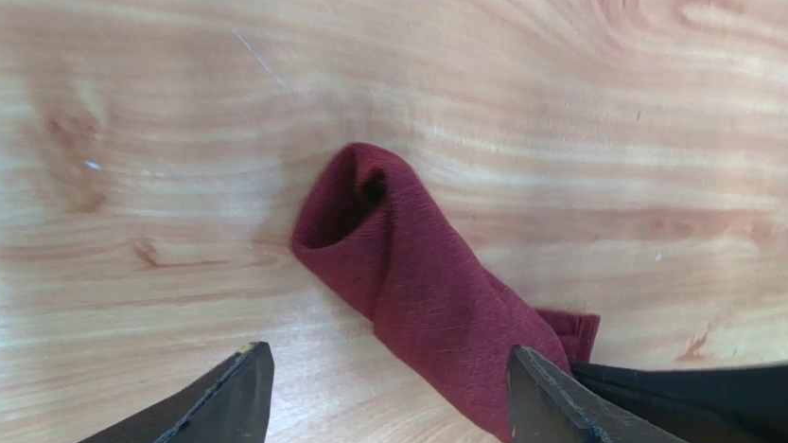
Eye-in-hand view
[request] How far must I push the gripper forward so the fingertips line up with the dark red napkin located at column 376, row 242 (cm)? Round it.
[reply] 4 cm
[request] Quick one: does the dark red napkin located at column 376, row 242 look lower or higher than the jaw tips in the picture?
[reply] higher
